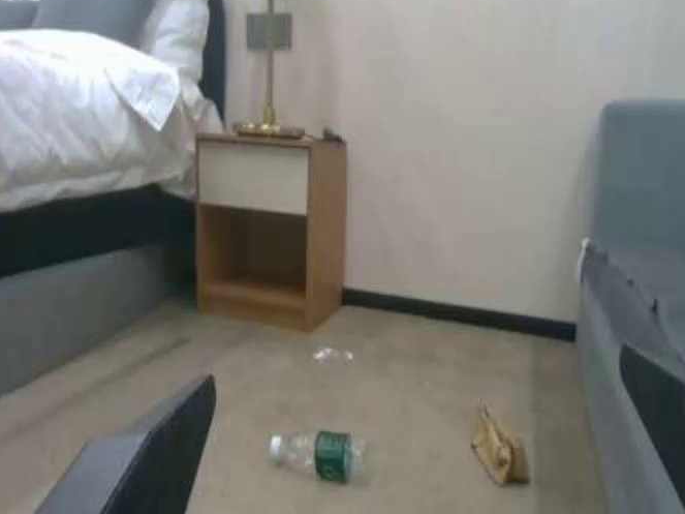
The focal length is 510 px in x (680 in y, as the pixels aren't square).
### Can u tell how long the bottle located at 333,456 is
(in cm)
17.1 centimetres, roughly.

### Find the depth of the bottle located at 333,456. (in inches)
It's about 35.0 inches away.

